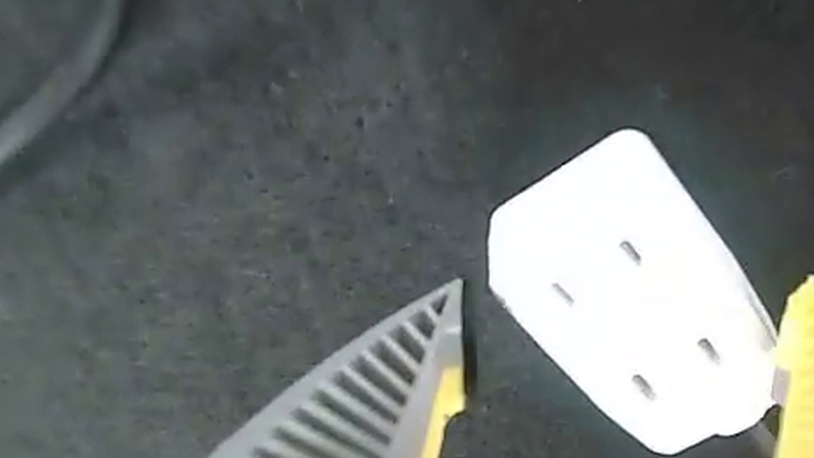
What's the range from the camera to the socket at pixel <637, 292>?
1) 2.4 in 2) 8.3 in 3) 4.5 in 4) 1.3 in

3

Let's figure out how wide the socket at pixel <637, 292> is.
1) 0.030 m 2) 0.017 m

1

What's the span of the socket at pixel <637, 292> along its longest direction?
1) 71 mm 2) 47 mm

2

